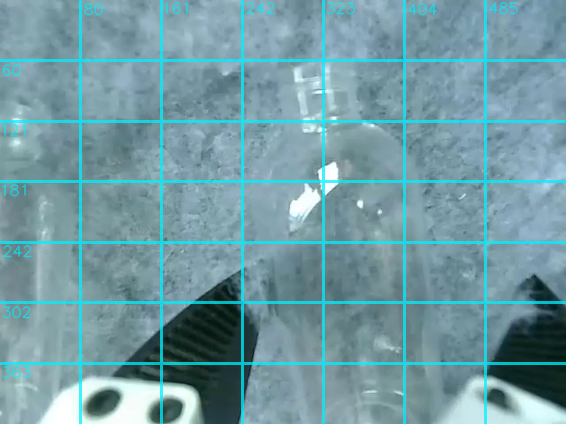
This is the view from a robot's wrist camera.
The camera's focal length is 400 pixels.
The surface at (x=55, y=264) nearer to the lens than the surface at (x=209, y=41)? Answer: No.
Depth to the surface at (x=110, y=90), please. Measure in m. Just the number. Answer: 0.116
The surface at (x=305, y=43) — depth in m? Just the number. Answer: 0.108
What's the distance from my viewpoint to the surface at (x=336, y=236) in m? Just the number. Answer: 0.114
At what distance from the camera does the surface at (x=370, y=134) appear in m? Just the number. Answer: 0.112
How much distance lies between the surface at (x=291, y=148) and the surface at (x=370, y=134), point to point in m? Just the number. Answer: 0.022
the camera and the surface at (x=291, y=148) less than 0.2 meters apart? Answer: Yes.
